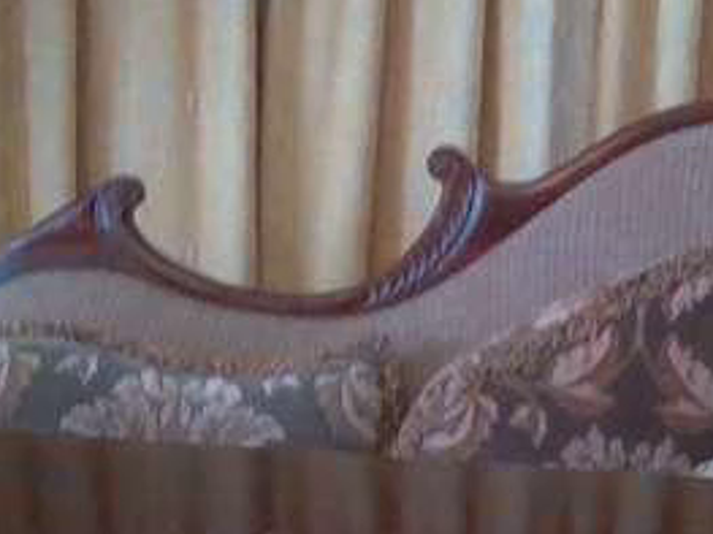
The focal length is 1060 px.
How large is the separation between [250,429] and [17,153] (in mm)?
1213

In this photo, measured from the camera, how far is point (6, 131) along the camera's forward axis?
2.532m

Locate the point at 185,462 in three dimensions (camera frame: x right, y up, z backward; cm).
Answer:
(-9.3, -11.0, -61.2)

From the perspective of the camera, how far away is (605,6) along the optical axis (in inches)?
88.21

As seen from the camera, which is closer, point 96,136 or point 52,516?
point 52,516

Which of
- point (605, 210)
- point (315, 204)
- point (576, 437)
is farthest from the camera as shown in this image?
point (315, 204)

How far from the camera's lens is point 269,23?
92.92 inches

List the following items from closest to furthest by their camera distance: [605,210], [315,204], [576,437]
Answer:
[576,437], [605,210], [315,204]

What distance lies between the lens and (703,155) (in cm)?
167.7

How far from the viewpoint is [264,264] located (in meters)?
2.422

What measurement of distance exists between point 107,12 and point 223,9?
26.9cm

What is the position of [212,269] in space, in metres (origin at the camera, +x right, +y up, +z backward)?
(-0.303, -0.010, -2.414)

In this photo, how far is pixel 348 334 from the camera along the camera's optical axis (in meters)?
1.770

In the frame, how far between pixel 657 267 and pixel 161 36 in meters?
1.345

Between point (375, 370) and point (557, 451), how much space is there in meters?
0.335

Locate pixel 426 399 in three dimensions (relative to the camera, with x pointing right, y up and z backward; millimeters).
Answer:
(105, -195, -1551)

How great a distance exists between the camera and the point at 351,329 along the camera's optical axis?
178.1 centimetres

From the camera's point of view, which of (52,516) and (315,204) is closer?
(52,516)

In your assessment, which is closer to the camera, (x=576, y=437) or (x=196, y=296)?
(x=576, y=437)

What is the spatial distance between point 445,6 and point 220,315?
865mm

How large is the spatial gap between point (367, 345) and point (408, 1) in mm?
930

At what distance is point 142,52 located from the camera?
2442mm

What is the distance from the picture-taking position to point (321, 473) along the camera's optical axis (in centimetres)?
59.6
